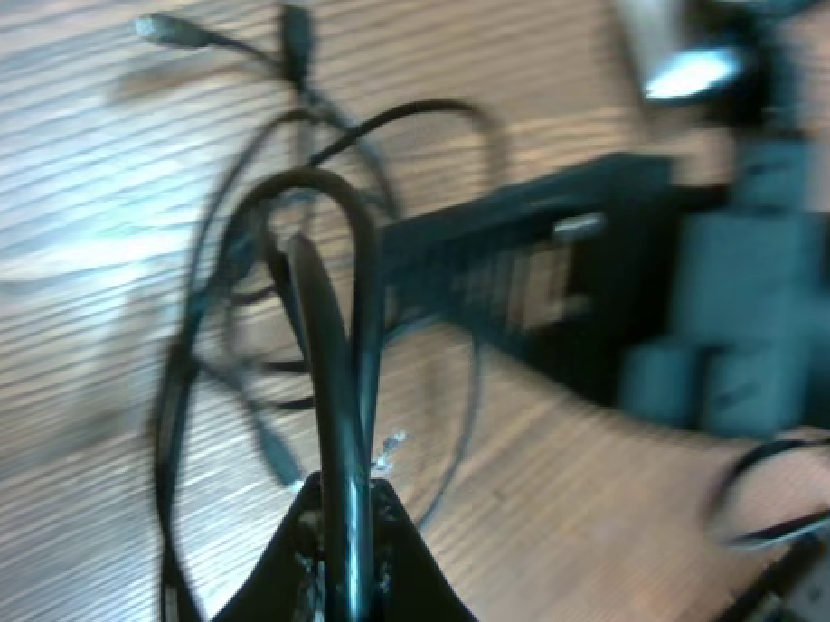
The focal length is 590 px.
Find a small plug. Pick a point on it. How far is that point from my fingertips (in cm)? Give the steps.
Where the fingertips would meet: at (351, 505), depth ≈ 9.5 cm
Small plug: at (161, 28), depth ≈ 26.3 cm
Forward = object depth - fingertip depth = 26.3 - 9.5 = 16.8 cm
Right of the fingertips ≈ -8.7 cm
Down from the fingertips ≈ -15.5 cm
Distance = √(forward² + right² + down²) = √(16.8² + (-8.7)² + (-15.5)²) = 24.5 cm
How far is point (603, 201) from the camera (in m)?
0.15
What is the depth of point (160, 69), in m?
0.26
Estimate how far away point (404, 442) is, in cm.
30.7
